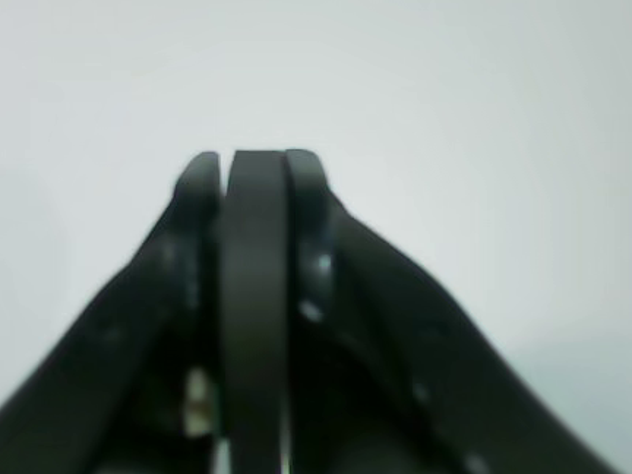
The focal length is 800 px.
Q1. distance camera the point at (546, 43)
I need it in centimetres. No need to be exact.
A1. about 19 cm

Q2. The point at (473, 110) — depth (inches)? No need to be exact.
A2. about 7 in

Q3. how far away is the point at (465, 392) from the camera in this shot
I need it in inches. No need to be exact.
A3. about 3 in

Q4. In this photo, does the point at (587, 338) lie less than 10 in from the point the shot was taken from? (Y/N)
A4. Y

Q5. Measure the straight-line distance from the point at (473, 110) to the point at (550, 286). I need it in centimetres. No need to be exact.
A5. about 4 cm

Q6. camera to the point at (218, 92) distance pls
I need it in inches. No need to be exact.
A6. about 7 in

